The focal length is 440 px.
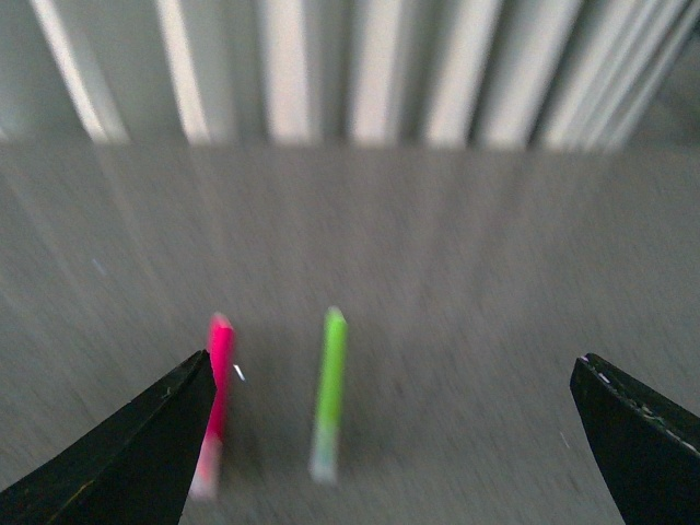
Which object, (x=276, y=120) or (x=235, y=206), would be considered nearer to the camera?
(x=235, y=206)

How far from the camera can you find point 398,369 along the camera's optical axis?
36.1 centimetres

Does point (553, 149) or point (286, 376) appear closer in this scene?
point (286, 376)

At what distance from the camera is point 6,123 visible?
0.55 metres

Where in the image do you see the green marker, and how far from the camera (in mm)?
(330,388), 336 mm

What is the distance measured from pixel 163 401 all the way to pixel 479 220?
0.49 metres

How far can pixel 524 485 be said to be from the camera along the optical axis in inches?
11.84

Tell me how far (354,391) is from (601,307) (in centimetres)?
25.8

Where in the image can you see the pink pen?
(218,377)

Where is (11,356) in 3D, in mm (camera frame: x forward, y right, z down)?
(348, -274, 71)

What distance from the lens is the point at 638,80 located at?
0.55 m

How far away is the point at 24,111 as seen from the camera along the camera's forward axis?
21.88 inches

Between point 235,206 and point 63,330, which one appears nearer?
point 63,330

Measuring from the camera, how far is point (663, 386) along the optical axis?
1.178 ft

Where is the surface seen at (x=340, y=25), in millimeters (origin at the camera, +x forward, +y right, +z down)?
(521, -12, -292)

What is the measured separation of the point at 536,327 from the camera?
399 millimetres

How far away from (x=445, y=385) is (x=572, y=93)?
0.45 metres

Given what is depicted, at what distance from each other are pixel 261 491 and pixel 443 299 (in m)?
0.23

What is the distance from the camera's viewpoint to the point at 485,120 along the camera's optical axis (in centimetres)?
61.1
